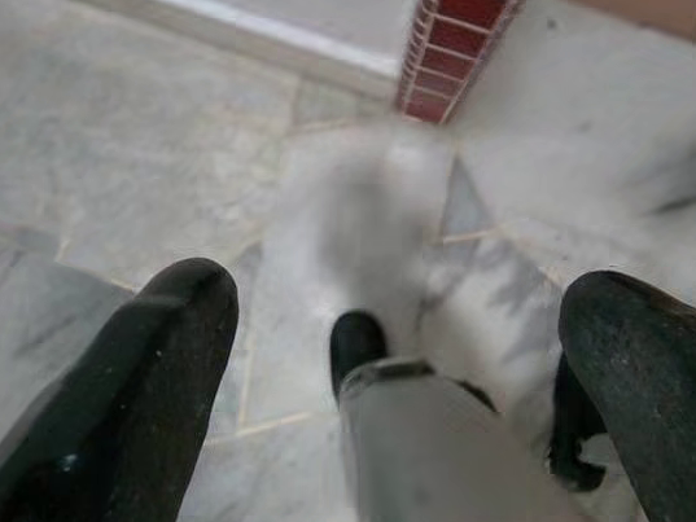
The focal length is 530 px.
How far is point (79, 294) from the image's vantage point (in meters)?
0.678

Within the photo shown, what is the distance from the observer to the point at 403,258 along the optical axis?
0.676 metres

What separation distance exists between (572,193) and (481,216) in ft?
0.404

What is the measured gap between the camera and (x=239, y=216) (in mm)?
680

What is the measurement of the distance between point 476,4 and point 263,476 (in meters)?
0.579

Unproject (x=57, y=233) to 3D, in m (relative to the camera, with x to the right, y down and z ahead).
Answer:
(-0.368, -0.035, 0.681)

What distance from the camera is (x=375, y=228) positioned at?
677 millimetres

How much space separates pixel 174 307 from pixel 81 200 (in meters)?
0.688

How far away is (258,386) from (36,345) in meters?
0.284

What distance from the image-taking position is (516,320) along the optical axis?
2.204ft

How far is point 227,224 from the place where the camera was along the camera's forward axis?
0.680 metres

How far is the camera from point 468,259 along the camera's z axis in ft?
2.213

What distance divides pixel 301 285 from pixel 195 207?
0.555 feet

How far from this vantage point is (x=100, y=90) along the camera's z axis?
682mm

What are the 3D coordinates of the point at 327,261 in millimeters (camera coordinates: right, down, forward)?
(-25, 0, 677)

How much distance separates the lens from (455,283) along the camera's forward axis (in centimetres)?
67.4

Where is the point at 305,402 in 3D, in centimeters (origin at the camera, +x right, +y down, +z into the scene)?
(-5.2, 17.8, 67.1)

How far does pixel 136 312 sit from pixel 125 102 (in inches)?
27.27
